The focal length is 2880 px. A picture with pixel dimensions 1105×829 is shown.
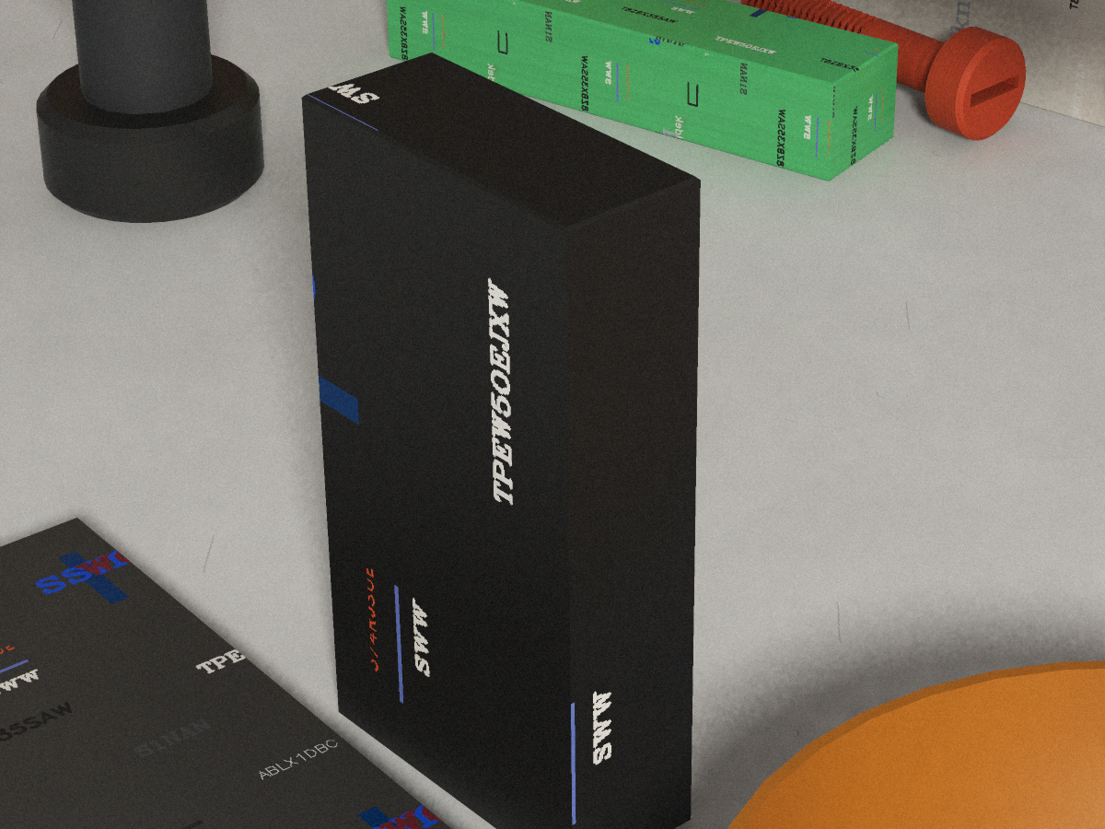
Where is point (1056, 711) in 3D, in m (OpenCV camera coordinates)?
(0.111, 0.065, 0.635)

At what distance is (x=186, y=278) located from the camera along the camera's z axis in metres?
0.945

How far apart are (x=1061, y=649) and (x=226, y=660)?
0.217 m

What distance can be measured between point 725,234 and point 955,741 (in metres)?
0.365

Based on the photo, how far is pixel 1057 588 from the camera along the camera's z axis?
0.781 m

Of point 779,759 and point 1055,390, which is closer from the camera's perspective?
point 779,759

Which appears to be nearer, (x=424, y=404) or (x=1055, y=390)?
(x=424, y=404)

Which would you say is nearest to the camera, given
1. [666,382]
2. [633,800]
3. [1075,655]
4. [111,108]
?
[666,382]

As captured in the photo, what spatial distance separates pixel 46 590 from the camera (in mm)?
757

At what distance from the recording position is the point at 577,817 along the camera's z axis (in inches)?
26.20

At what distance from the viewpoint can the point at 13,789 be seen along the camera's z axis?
68.3 cm

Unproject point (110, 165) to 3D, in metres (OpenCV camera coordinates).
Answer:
(-0.148, -0.084, 0.968)

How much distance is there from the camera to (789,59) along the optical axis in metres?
1.003

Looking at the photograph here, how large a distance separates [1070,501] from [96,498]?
278mm

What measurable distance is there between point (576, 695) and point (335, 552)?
0.089 metres

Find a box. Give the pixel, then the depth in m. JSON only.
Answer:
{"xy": [507, 444], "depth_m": 0.632}

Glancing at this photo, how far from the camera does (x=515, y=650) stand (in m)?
0.659

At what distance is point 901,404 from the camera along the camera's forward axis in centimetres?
86.8
